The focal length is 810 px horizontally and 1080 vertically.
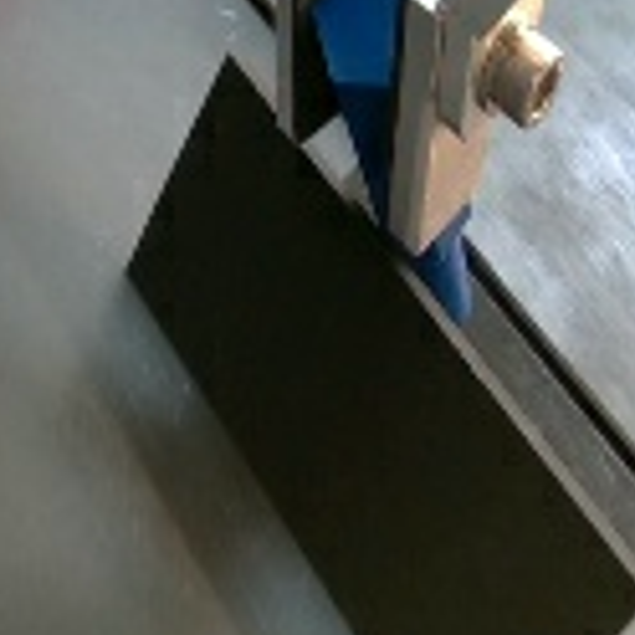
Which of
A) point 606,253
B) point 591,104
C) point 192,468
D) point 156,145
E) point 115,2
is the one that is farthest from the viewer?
point 591,104

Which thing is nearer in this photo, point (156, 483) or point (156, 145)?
point (156, 483)

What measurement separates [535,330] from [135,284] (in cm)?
23.9

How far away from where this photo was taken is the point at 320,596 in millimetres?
166

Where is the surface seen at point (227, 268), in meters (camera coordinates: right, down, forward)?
(-0.020, -0.008, 0.179)

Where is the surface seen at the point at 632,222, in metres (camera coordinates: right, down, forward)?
(0.158, -0.036, 0.400)

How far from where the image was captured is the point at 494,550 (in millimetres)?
149

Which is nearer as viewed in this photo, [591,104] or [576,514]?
[576,514]

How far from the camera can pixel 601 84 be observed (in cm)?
43.1

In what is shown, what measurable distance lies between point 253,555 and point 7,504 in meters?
0.050

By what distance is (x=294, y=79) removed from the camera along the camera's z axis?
0.144 meters

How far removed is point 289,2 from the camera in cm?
13.3

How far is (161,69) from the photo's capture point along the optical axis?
11.86 inches

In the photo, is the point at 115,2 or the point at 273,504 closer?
the point at 273,504

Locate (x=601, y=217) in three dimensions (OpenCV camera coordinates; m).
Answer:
(0.143, -0.038, 0.401)

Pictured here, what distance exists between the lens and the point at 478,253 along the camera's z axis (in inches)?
15.55

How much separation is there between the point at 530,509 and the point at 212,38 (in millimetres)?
268

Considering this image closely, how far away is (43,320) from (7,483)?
0.128 ft

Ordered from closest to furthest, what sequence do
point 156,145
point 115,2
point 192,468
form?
point 192,468 < point 156,145 < point 115,2

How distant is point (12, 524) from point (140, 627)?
24 mm

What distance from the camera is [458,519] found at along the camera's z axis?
152mm

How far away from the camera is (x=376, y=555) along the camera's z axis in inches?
6.36
